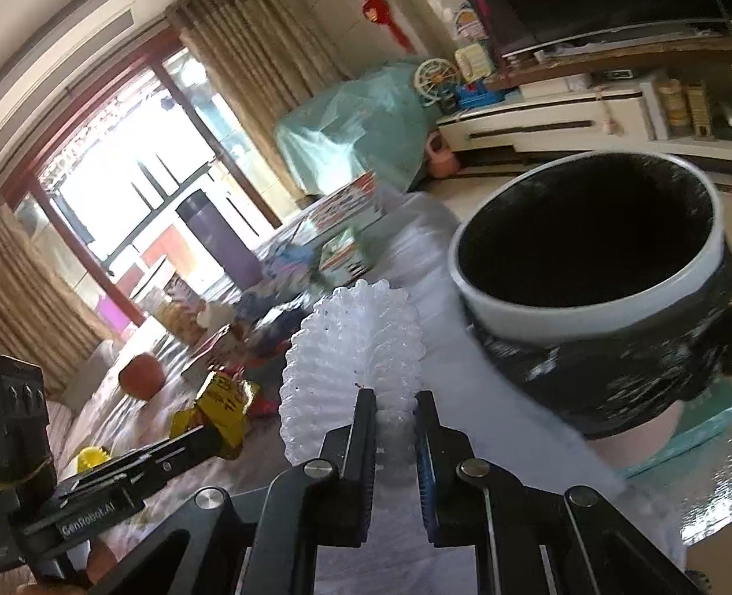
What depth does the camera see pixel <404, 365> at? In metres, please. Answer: Pixel <404, 365> sits about 0.134 metres away.
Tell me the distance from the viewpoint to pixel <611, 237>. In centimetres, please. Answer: I'd say 24.3 centimetres.
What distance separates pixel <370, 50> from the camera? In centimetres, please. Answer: Pixel <370, 50> sits about 184.3 centimetres away.
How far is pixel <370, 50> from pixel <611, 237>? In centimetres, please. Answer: Roughly 219.5 centimetres in a straight line.
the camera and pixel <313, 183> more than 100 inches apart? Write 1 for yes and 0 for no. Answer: 0
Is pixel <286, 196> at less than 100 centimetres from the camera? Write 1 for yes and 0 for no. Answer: 0
